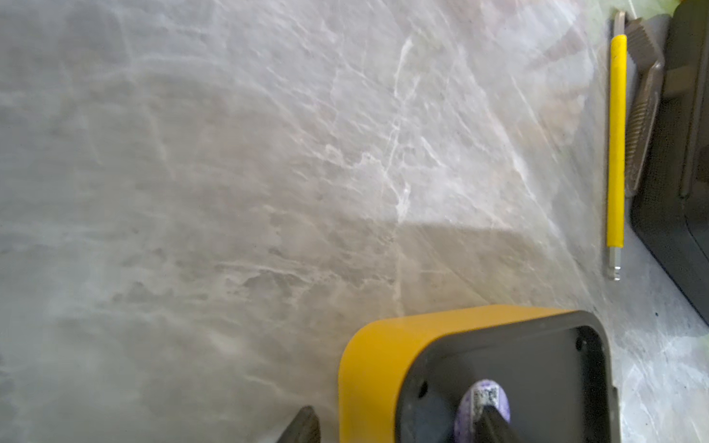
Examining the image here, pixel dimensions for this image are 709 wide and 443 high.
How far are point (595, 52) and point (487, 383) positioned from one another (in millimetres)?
230

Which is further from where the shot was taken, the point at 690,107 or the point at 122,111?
the point at 690,107

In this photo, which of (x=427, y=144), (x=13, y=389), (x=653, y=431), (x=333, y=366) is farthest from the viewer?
(x=653, y=431)

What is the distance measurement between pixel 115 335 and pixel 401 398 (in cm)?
7.5

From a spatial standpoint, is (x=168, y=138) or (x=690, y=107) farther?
(x=690, y=107)

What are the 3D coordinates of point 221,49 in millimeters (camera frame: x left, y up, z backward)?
(40, 50, -111)

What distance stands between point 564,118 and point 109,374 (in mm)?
233

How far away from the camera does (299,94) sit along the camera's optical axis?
11.9 centimetres

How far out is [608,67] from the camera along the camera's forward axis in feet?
0.704

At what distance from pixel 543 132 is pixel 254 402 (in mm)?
185

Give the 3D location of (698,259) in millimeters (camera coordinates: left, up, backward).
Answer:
(-230, -24, -187)

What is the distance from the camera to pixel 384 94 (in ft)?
0.438

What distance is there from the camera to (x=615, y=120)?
20.1cm

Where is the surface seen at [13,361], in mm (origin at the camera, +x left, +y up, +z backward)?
(77, -31, -83)

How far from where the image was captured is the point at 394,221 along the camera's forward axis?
128 millimetres

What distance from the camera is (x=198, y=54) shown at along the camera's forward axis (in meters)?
0.108

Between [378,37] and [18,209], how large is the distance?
0.122 metres

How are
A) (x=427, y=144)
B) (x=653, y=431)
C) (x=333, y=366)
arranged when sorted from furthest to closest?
(x=653, y=431) → (x=427, y=144) → (x=333, y=366)

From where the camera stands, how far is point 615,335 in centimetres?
18.5

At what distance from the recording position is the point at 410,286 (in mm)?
127

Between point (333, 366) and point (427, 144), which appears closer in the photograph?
point (333, 366)

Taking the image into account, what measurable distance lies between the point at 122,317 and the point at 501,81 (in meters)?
0.180

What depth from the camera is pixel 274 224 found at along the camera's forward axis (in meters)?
0.110
